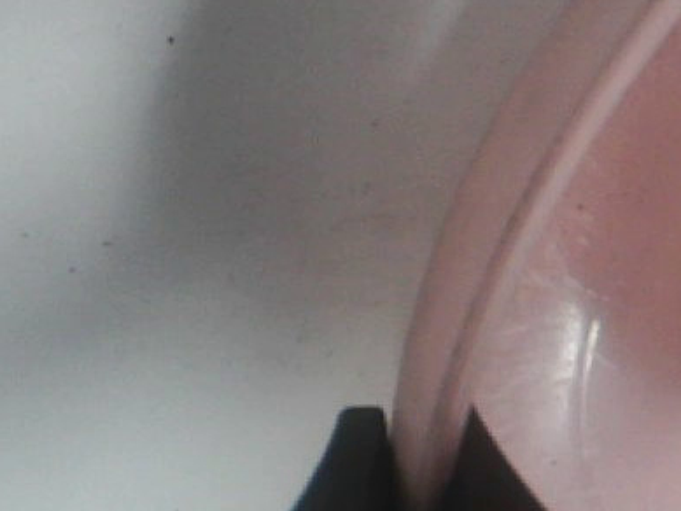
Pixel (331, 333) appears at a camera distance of 160 millimetres.
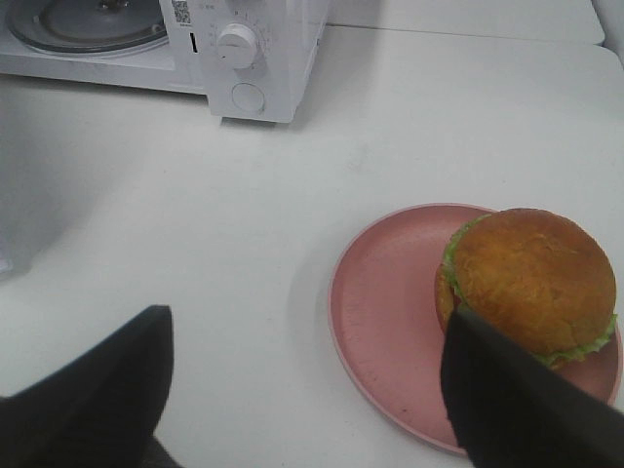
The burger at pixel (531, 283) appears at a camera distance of 279 millimetres.
